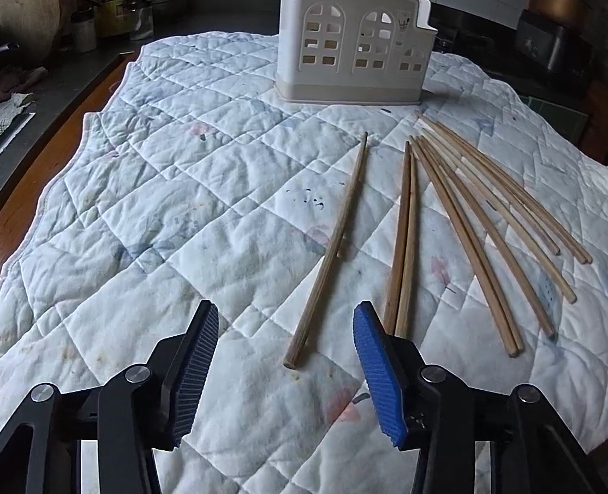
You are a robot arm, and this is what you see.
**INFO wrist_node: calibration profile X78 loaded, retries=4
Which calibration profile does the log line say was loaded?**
The log line says profile X78 was loaded.

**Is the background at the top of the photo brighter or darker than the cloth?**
The background is darker than the cloth.

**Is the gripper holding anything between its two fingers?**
No, the space between the fingers is empty.

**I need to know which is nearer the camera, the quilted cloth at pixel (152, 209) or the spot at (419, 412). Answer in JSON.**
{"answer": "spot at (419, 412)"}

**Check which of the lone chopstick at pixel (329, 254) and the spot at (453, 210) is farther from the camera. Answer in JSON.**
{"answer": "spot at (453, 210)"}

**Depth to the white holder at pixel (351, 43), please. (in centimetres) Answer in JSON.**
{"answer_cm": 31.7}

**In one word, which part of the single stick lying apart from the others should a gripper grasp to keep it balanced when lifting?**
Middle

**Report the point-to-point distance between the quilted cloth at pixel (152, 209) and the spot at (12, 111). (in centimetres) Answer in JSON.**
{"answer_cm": 44.3}

